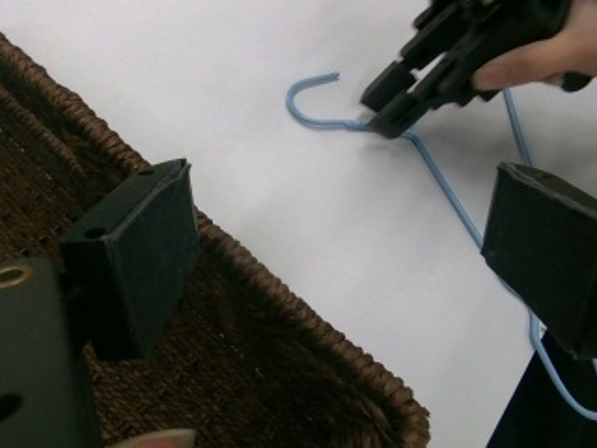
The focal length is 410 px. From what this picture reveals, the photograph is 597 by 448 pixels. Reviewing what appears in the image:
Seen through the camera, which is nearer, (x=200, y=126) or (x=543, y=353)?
(x=543, y=353)

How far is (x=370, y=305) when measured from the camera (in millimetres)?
235

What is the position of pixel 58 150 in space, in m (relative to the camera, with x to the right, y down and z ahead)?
(-0.106, -0.033, 0.182)

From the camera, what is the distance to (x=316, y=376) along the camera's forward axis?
118mm

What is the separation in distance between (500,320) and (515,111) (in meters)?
0.197

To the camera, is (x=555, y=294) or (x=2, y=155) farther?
(x=2, y=155)

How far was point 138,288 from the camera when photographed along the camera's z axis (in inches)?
3.10

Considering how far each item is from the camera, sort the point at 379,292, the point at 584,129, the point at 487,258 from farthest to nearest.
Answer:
the point at 584,129, the point at 379,292, the point at 487,258

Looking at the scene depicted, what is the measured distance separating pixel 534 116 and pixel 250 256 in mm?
331

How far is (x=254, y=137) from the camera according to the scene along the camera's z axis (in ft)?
0.944

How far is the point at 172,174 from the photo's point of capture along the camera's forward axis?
9.6cm

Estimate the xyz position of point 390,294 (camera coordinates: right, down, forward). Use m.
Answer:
(0.056, 0.042, 0.240)

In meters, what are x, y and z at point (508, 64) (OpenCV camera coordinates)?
(0.116, -0.088, 0.216)

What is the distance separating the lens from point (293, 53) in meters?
0.338

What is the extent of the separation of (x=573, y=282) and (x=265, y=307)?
0.074m

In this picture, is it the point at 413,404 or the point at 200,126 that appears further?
the point at 200,126

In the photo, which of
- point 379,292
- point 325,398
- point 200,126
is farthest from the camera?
point 200,126

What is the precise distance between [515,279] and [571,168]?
28.3cm

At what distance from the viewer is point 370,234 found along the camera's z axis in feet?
0.852

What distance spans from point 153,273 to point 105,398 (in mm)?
140

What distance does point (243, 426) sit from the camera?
191 millimetres

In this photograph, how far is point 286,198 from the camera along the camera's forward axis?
265mm

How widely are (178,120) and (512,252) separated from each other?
0.811ft
